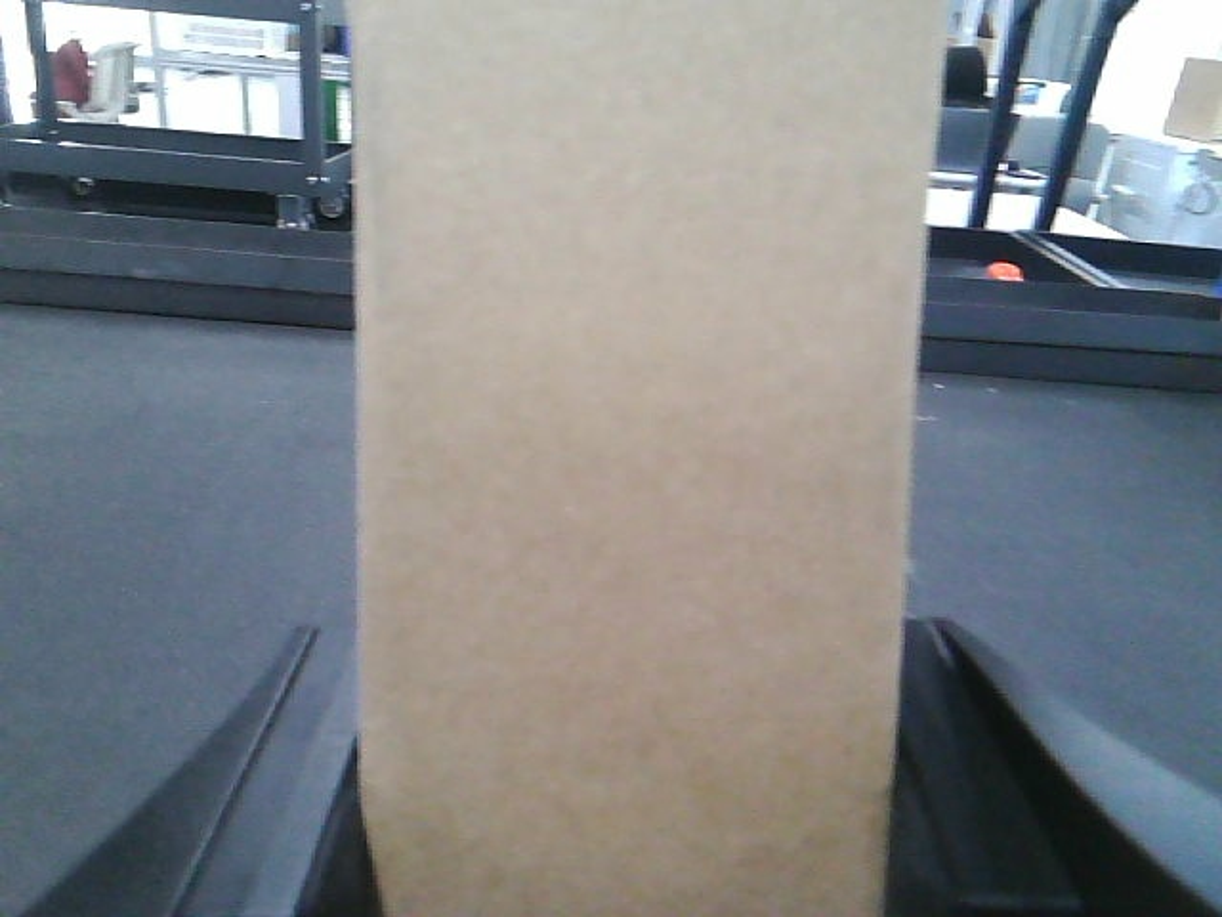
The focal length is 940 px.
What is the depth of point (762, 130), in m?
0.083
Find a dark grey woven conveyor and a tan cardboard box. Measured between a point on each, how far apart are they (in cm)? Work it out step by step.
Dark grey woven conveyor: at (155, 461), depth: about 73.8 cm
Tan cardboard box: at (631, 383), depth: about 8.6 cm
Difference in the image plane: about 35.7 cm
Depth difference = 73.8 - 8.6 = 65.2 cm
Total distance = sqrt(difference in the image plane^2 + depth difference^2) = sqrt(35.7^2 + 65.2^2) = 74.3 cm
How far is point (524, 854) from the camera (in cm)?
9.0
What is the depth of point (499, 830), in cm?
9.0
